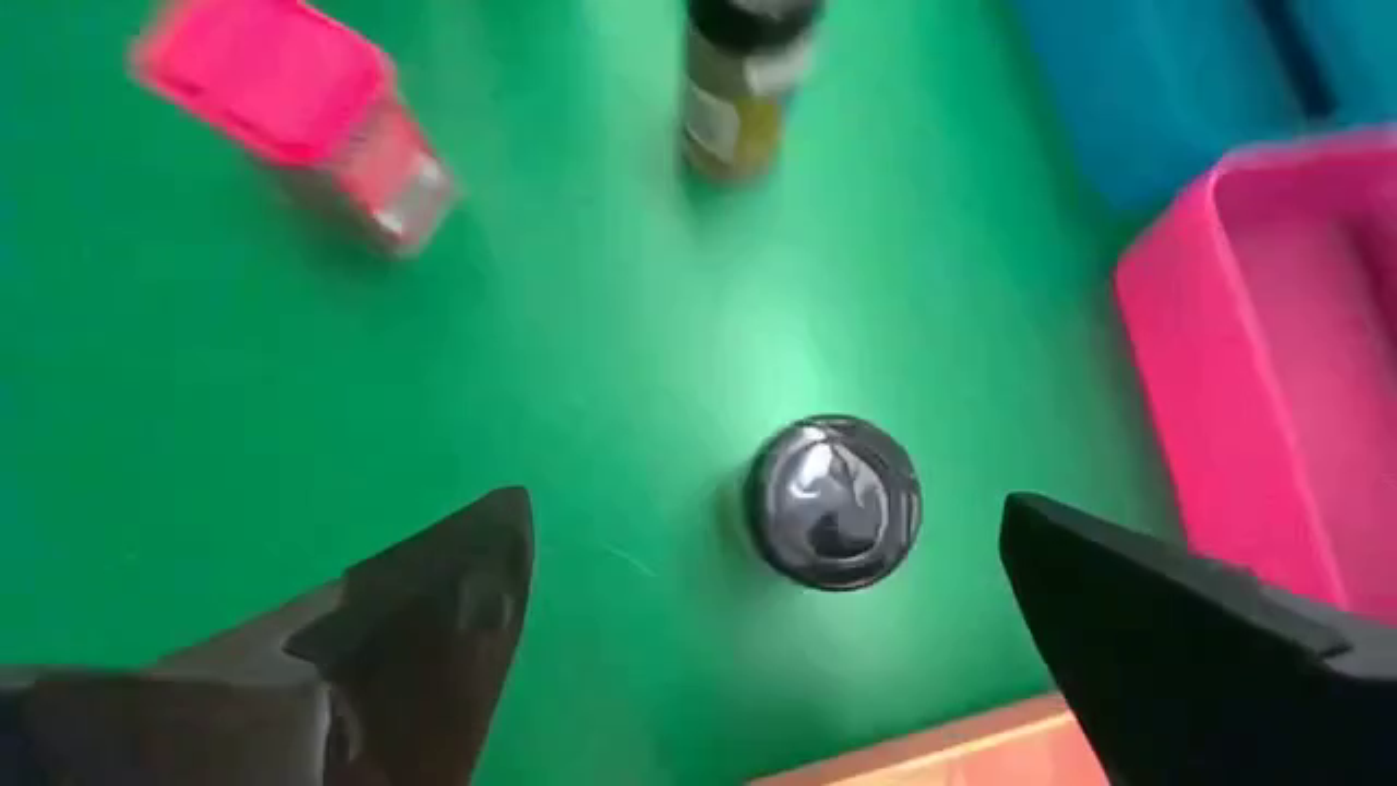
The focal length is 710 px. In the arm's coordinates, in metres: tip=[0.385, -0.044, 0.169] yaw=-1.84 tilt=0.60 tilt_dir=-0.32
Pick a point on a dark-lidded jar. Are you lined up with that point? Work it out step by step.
Dark-lidded jar: at (832, 503)
Spot straight below the gripper: (717, 549)
Offset right in the image ≈ 0.023 m
Offset up in the image ≈ 0.008 m
Image right, in the arm's axes = (cos(yaw), sin(yaw)) = (cos(-1.84), sin(-1.84)) = (-0.266, -0.964)
Image up, in the arm's axes = (-sin(yaw), cos(yaw)) = (0.964, -0.266)
Move = offset right × image right + offset up × image up = 0.023 × (-0.266, -0.964) + 0.008 × (0.964, -0.266) = (0.002, -0.024) m
Goal = tip + move = (0.385, -0.044) + (0.002, -0.024) = (0.387, -0.068) m
Length of the move = √(0.002² + (-0.024)²) = 0.024 m
Lined up (within 0.02 m)? 0.024 ≥ 0.02, so no
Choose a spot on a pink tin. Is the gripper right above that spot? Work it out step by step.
Pink tin: at (295, 99)
Spot straight below the gripper: (717, 549)
Offset right in the image ≈ -0.132 m
Offset up in the image ≈ 0.130 m
Image right, in the arm's axes = (cos(yaw), sin(yaw)) = (cos(-1.84), sin(-1.84)) = (-0.266, -0.964)
Image up, in the arm's axes = (-sin(yaw), cos(yaw)) = (0.964, -0.266)
Move = offset right × image right + offset up × image up = -0.132 × (-0.266, -0.964) + 0.130 × (0.964, -0.266) = (0.160, 0.093) m
Goal = tip + move = (0.385, -0.044) + (0.160, 0.093) = (0.545, 0.049) m
Length of the move = √(0.160² + 0.093²) = 0.185 m
Lined up (within 0.02 m)? 0.185 ≥ 0.02, so no
